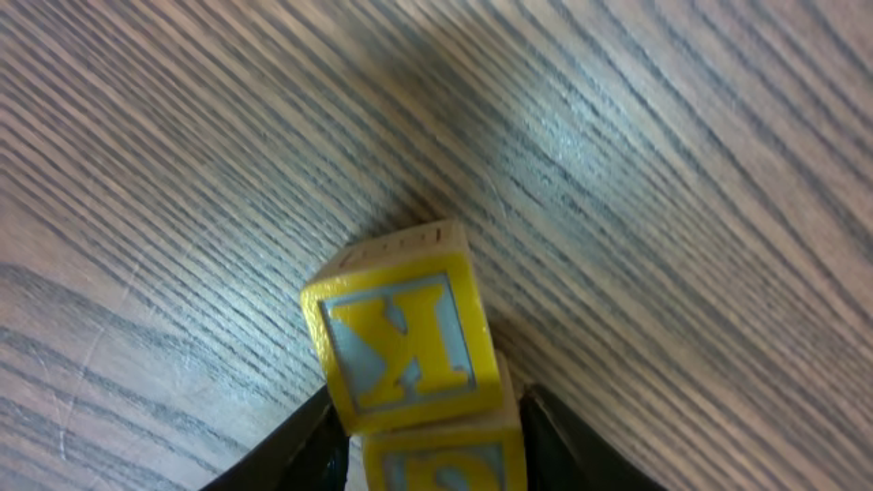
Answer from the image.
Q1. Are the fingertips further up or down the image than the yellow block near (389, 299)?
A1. down

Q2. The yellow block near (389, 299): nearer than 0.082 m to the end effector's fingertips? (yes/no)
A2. yes

